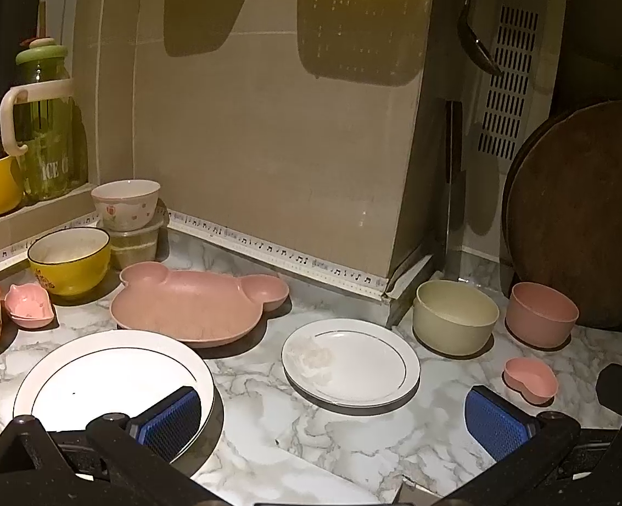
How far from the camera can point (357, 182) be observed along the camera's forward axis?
48.5cm

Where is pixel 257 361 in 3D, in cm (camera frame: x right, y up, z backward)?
(-6.2, -12.3, -45.6)

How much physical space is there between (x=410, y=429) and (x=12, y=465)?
377mm

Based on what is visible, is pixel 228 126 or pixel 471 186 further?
pixel 471 186

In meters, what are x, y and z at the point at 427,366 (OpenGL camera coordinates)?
(0.141, -0.136, -0.472)

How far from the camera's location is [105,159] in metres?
0.629

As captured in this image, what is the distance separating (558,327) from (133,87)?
77.0 centimetres

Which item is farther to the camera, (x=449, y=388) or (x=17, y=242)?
(x=17, y=242)

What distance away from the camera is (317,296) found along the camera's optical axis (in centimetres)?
54.9

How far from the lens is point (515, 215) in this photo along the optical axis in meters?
0.555

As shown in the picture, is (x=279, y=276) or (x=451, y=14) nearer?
(x=451, y=14)

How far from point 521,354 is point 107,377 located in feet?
1.734

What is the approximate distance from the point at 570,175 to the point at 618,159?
0.087 metres

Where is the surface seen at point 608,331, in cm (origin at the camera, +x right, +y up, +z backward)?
(52.2, -12.6, -57.9)

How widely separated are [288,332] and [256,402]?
12.8 cm

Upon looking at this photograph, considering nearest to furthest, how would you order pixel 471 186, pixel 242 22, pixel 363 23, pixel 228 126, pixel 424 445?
pixel 424 445 → pixel 363 23 → pixel 242 22 → pixel 228 126 → pixel 471 186

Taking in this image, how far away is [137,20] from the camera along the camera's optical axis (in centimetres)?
57.7

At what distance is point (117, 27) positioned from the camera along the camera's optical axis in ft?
1.806

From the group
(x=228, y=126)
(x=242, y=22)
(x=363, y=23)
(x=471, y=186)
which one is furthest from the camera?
(x=471, y=186)

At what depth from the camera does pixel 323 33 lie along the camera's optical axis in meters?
0.442

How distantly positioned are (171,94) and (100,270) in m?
0.288

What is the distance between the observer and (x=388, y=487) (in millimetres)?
312

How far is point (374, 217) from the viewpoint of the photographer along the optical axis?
1.606 ft
